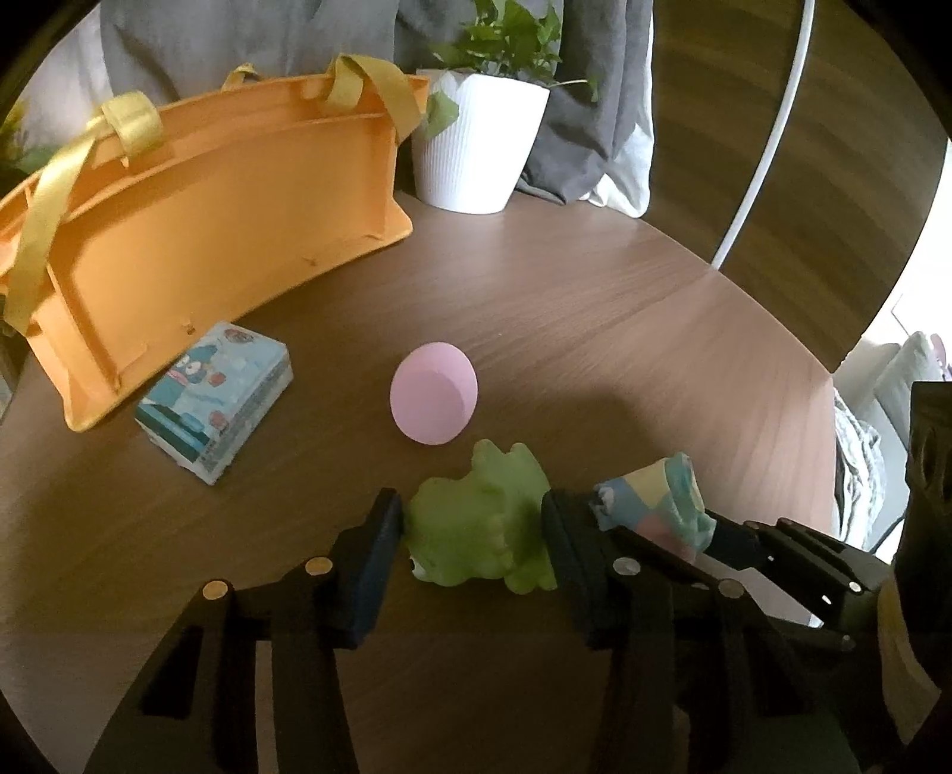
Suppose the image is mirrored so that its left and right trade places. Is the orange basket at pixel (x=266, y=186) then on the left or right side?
right
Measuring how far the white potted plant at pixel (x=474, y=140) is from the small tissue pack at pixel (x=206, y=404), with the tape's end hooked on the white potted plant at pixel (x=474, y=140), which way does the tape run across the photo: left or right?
left
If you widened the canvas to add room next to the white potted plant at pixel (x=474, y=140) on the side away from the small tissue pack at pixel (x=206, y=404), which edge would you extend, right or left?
right
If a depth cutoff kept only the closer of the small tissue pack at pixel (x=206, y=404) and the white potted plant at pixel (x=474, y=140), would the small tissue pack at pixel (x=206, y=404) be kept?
yes
